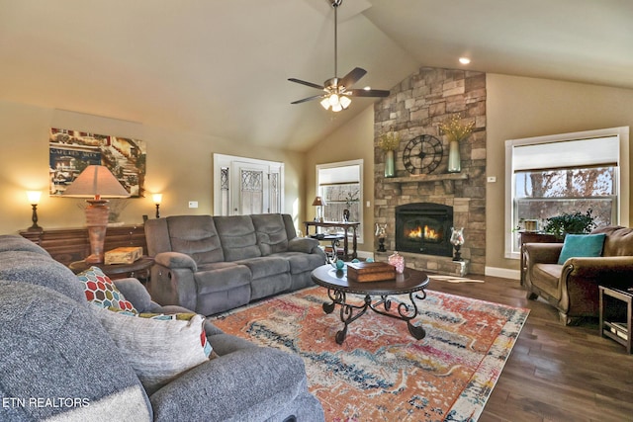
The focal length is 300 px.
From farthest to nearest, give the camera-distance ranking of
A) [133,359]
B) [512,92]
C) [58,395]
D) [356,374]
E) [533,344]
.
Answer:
[512,92], [533,344], [356,374], [133,359], [58,395]

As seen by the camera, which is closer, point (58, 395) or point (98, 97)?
point (58, 395)

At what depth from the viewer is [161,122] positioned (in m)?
4.97

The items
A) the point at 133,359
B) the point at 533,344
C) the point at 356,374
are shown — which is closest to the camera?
the point at 133,359

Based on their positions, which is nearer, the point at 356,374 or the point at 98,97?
the point at 356,374

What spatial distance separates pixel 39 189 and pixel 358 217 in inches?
213

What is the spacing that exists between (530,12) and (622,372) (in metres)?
3.04

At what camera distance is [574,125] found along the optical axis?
4195mm

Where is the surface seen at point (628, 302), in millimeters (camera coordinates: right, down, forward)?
(2467, 727, 2338)

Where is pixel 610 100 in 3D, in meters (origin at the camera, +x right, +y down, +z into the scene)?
(3.88, -1.46, 3.90)

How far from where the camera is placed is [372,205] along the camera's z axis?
21.1 feet

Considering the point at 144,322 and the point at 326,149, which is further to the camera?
the point at 326,149

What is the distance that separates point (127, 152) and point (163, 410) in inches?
194

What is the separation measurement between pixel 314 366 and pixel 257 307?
1363 mm

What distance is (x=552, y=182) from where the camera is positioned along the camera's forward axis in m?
4.46

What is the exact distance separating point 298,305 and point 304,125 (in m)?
4.25

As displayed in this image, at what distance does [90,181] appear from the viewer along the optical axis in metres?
2.47

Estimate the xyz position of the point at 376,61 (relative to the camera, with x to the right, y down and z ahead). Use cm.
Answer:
(105, -262, 519)

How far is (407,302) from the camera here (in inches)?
137

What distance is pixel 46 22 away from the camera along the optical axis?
298cm

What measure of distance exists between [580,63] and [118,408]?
4968 millimetres

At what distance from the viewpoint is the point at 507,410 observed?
1.71 meters

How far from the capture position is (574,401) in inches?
70.1
